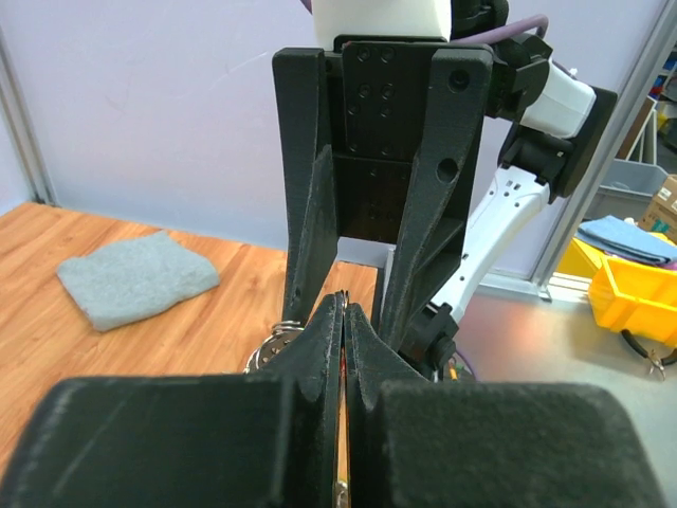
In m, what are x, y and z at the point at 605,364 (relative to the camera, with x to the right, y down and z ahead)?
(0.415, 0.170, 0.650)

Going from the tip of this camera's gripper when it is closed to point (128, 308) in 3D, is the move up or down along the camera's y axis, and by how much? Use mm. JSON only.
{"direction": "down", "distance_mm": 54}

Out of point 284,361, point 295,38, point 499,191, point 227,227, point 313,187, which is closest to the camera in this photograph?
point 284,361

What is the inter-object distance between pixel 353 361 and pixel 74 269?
703 millimetres

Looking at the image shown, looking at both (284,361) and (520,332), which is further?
(520,332)

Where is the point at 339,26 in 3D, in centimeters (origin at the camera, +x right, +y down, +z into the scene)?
(-0.3, -9.7, 17.2)

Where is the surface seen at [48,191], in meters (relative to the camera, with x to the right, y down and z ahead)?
(-0.616, -0.138, 0.847)

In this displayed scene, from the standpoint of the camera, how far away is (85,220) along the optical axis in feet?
2.565

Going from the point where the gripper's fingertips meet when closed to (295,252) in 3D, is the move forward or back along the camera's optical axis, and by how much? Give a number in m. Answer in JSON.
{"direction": "forward", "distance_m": 0.025}

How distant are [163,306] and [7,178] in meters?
0.468

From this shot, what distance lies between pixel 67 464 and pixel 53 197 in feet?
3.377

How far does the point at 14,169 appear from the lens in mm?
788

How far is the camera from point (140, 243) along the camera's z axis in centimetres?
71.6

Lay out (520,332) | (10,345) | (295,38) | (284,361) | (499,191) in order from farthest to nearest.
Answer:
(520,332), (295,38), (10,345), (499,191), (284,361)

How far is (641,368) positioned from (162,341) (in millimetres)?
735

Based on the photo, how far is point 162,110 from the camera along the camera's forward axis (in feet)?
2.378

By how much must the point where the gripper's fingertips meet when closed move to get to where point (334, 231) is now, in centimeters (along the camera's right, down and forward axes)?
(-0.4, -3.2, 5.6)

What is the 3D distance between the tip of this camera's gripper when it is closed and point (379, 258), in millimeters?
689

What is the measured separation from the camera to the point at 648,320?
0.677 m

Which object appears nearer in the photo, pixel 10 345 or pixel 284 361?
pixel 284 361

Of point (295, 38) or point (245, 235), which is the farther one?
point (245, 235)

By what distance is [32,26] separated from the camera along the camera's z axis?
2.212ft

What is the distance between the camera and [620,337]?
0.707 m

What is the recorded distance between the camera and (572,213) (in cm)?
70.9

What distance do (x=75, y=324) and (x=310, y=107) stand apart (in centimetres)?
57.2

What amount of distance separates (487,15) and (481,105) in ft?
0.431

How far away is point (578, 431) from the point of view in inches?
1.26
